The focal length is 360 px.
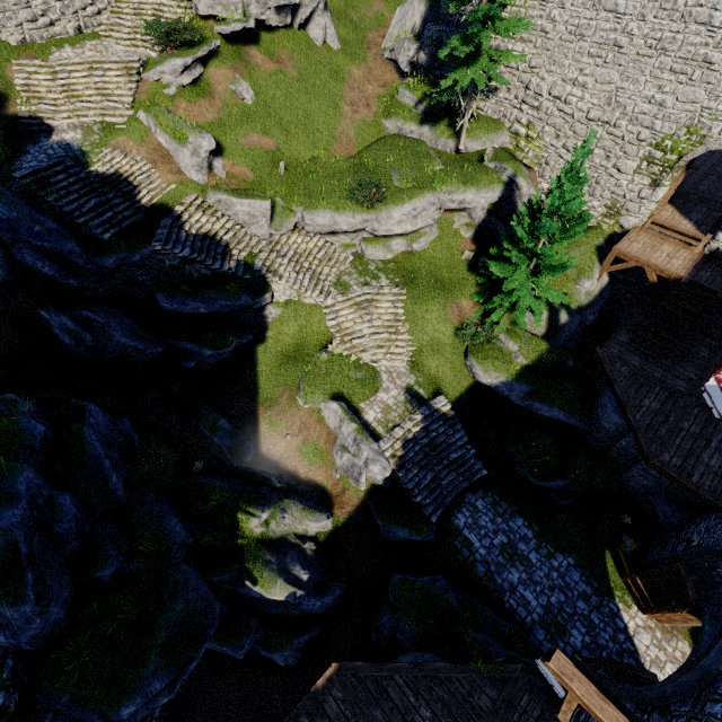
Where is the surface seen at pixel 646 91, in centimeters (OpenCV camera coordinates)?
(1254, -1180, 1583)

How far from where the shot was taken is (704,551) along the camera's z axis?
11.5 metres

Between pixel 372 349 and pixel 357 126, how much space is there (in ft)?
44.8

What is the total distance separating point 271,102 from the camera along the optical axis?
19.5 m

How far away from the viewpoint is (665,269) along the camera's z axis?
54.9 feet

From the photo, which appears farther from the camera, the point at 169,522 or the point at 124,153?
the point at 124,153

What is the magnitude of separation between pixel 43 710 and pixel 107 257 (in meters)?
14.5

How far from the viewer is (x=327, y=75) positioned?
21266 millimetres

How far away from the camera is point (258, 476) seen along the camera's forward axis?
15617 mm

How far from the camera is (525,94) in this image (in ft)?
61.8

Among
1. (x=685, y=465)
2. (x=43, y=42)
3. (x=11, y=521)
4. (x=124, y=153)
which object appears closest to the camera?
(x=11, y=521)

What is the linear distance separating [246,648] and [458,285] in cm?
1742

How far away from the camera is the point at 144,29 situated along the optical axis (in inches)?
659

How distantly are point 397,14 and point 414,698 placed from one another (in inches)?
1288

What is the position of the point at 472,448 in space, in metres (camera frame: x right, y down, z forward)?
(5.15, 4.05, 16.73)

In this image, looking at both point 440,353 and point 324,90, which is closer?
point 440,353

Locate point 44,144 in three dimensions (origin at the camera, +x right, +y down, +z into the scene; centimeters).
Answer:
(-1402, -957, 1600)

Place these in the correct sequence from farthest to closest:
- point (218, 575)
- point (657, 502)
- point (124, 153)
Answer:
1. point (124, 153)
2. point (657, 502)
3. point (218, 575)

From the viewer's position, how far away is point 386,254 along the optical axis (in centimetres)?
1942

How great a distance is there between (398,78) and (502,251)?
14442mm

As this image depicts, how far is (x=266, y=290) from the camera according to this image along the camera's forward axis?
1731 centimetres

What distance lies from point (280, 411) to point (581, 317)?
54.0 ft

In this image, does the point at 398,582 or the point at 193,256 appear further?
the point at 193,256
